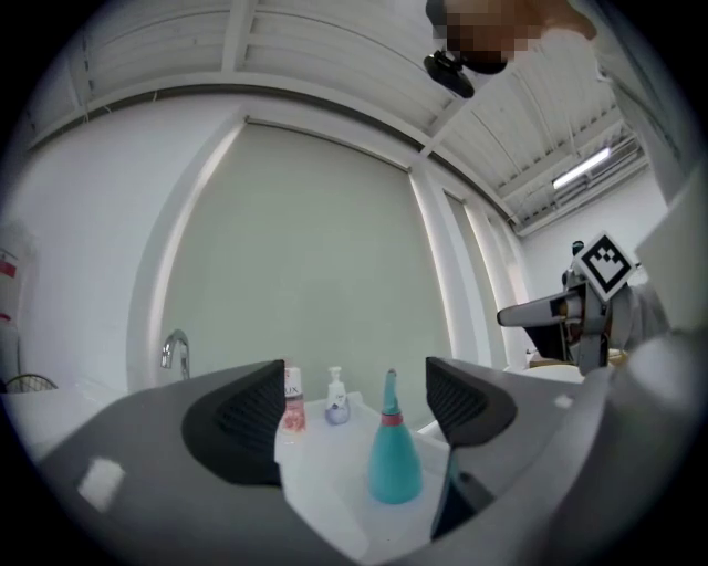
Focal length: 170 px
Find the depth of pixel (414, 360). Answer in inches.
~31.6 inches.
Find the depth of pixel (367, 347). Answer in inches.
~28.2 inches.
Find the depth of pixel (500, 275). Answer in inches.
~57.2 inches.
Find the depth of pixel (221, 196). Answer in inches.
~24.6 inches.
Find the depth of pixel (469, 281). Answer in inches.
~39.5 inches.
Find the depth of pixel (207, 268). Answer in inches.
~20.7 inches.
